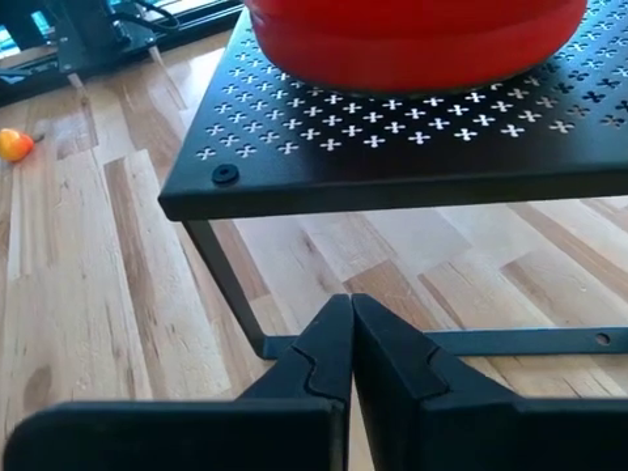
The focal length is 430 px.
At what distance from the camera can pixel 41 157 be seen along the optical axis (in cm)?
44.2

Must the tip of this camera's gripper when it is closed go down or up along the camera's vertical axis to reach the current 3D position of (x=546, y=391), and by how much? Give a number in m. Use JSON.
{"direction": "down", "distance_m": 0.062}

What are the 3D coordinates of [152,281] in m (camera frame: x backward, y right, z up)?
(-0.304, -0.116, -0.033)

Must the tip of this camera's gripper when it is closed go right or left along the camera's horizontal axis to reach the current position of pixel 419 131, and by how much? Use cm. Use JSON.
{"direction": "right", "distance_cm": 2.7}

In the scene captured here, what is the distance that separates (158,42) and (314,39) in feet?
1.676

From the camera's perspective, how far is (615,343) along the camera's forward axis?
22.2 cm

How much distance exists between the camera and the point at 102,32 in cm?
54.2

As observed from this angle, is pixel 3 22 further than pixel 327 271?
Yes

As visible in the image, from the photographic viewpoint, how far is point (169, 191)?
0.493 ft

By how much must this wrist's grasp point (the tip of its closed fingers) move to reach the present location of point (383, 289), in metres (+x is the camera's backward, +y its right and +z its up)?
(-0.161, 0.033, -0.016)

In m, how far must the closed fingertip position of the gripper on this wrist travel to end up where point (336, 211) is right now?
0.047

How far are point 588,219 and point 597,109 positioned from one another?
6.55 inches

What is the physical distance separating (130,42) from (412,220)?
469mm

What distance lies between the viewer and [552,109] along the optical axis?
0.150m

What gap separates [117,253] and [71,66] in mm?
341

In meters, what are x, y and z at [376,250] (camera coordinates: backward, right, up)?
(-0.293, 0.043, -0.010)

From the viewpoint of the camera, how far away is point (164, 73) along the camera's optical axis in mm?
533

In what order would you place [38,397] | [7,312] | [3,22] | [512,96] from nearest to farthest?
[512,96], [38,397], [7,312], [3,22]

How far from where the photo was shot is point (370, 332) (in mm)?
81

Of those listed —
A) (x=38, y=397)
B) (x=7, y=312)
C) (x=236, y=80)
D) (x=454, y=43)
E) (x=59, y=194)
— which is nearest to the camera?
(x=454, y=43)

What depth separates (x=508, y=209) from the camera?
0.300 m

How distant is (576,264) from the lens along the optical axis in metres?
0.261

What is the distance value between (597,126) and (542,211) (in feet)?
0.551

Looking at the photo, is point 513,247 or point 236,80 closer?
point 236,80

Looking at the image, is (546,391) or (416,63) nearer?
(416,63)

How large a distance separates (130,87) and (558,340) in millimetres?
525

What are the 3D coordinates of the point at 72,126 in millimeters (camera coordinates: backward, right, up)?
(-478, -273, 124)
